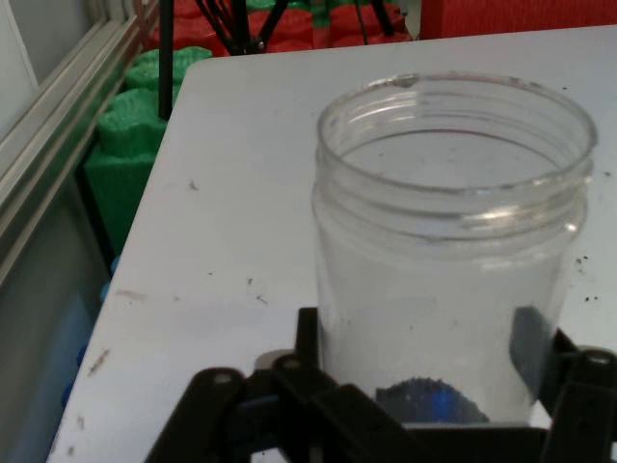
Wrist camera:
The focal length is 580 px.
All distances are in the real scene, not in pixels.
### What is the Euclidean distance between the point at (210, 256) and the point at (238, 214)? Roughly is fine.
The point at (238, 214) lies at a distance from the point at (210, 256) of about 2 inches.

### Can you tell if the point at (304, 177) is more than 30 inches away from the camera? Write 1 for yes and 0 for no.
0

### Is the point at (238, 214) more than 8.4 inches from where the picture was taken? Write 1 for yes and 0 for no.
1

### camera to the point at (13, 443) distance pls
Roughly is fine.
The point at (13, 443) lies at roughly 24 inches from the camera.

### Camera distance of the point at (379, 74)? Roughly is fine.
The distance from the camera to the point at (379, 74) is 25 inches.

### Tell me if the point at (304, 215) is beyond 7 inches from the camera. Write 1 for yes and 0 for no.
1

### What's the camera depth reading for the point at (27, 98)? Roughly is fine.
The camera is separated from the point at (27, 98) by 27 inches.

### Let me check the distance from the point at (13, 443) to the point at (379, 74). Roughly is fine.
Between the point at (13, 443) and the point at (379, 74), the distance is 22 inches.

